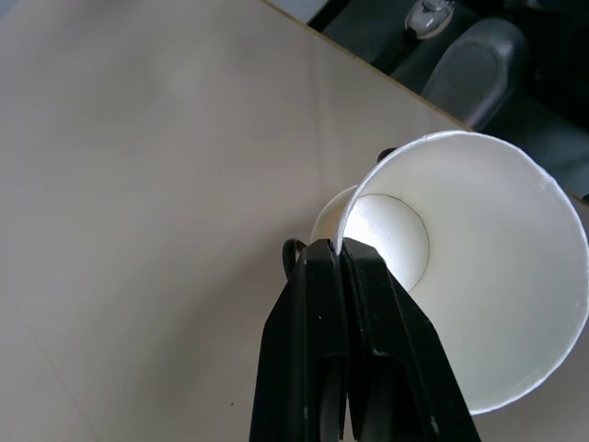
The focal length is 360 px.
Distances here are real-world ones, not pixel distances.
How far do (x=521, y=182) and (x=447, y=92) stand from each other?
0.393m

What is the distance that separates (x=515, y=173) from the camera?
0.094 metres

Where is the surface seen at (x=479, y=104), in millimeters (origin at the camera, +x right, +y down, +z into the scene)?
(215, -138, 419)

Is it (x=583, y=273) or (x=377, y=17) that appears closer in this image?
(x=583, y=273)

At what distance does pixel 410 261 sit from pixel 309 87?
0.222 metres

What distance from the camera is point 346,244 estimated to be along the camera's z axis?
0.279 ft

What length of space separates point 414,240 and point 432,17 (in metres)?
0.943

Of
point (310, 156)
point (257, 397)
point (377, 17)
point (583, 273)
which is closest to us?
point (257, 397)

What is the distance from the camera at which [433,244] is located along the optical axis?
6.11 inches

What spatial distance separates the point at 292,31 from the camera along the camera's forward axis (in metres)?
0.342

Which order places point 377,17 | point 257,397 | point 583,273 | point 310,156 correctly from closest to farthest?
point 257,397 < point 583,273 < point 310,156 < point 377,17

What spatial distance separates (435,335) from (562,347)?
52mm

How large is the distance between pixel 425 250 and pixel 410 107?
18.6 centimetres

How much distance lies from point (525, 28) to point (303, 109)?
0.864 ft

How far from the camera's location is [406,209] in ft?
0.509

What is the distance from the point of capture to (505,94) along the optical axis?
40.6cm

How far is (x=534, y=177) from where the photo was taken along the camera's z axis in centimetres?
9.1

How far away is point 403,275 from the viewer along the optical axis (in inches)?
6.15

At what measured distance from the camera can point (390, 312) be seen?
0.064 m

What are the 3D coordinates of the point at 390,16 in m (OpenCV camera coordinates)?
(0.251, -0.541, 0.940)

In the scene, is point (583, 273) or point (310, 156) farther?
point (310, 156)

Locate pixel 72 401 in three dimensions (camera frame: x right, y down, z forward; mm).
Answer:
(-198, 160, 318)
